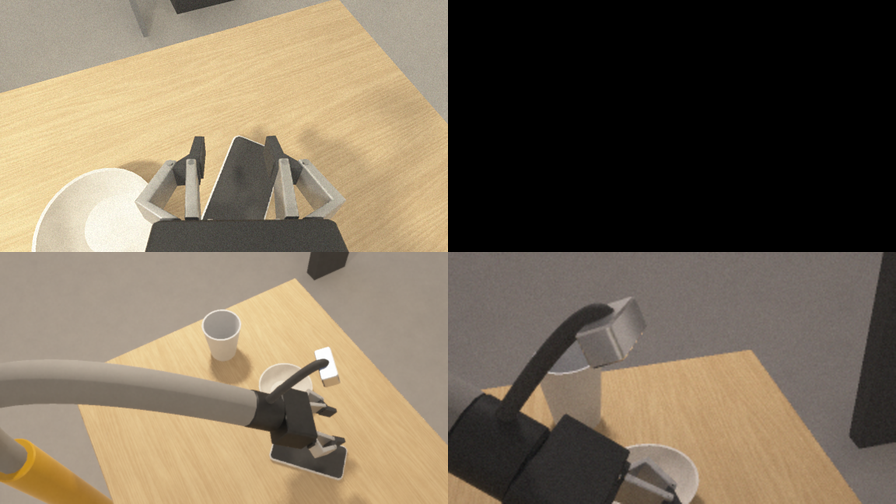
Let me know the depth of the phone at 240,184. Report lengths in centimetres. A rough figure will do. Digits only. Answer: 23
Let me know the depth of the surface at 18,184. Report lengths in centimetres. A rough figure will do. Digits only. Answer: 21
Let me know the depth of the bowl at 94,215. Report lengths in centimetres. A rough figure will do. Digits only. Answer: 21
Let me know the depth of the surface at 319,159. Report lengths in centimetres. A rough figure will do. Digits only. Answer: 26
Let me know the depth of the surface at 121,179. Report lengths in centimetres. A rough figure will do. Digits only. Answer: 21
Let me know the depth of the surface at 351,69. Report lengths in centimetres. A rough figure will do. Digits only. Answer: 32
what is distance of the surface at 209,42 to the camera
Report lengths in centimetres. A rough figure will do. Digits only. Answer: 31
